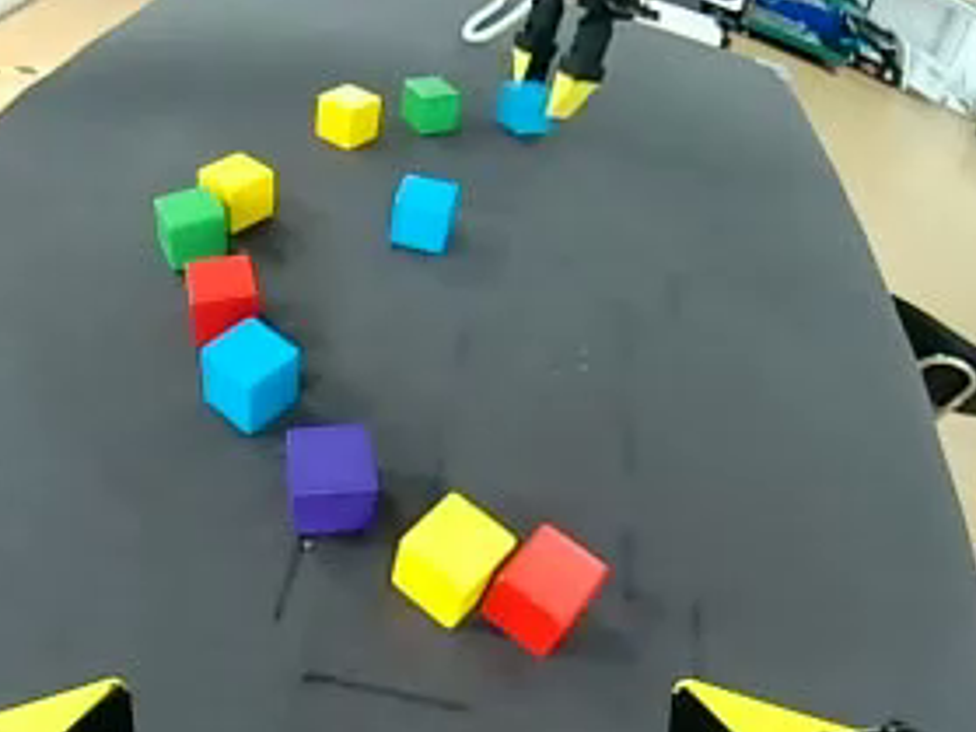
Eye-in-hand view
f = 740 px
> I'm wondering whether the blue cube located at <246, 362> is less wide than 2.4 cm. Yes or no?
No.
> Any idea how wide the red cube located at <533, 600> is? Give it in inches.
1.6 in.
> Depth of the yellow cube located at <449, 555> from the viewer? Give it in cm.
24.9 cm.
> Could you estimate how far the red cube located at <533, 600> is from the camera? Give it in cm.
24.3 cm.
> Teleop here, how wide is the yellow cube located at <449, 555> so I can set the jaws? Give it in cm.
3.1 cm.
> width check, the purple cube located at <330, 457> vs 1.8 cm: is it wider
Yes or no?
Yes.
